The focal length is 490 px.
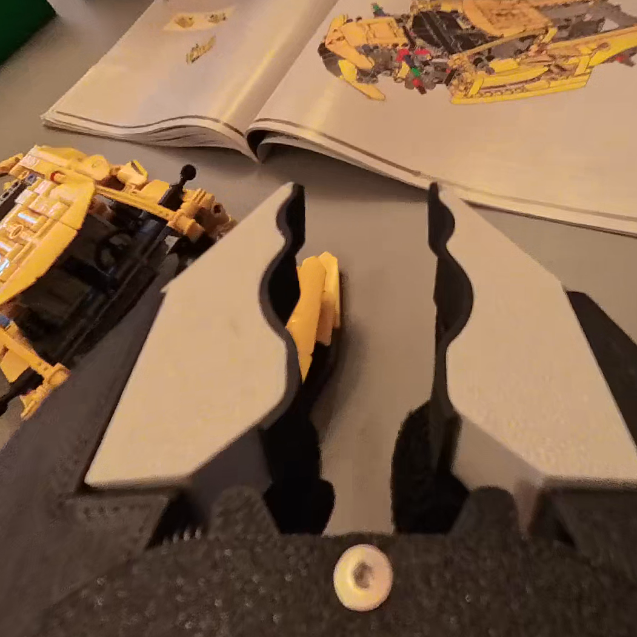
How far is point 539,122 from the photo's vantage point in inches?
8.39

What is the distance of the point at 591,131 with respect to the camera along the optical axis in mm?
199

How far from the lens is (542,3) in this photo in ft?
0.786

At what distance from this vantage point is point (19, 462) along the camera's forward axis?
74mm

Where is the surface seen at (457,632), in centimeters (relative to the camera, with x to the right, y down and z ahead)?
(1.4, 2.8, 5.0)

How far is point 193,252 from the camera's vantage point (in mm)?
243

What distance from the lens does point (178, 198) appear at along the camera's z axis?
0.243 m

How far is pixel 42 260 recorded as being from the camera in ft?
0.716

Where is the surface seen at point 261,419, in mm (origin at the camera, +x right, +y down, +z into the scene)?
(-7, 13, 74)

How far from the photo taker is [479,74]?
9.29 inches

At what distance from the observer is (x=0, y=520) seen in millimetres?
68

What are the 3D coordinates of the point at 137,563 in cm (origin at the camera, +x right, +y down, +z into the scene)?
(-1.8, 2.4, 5.8)
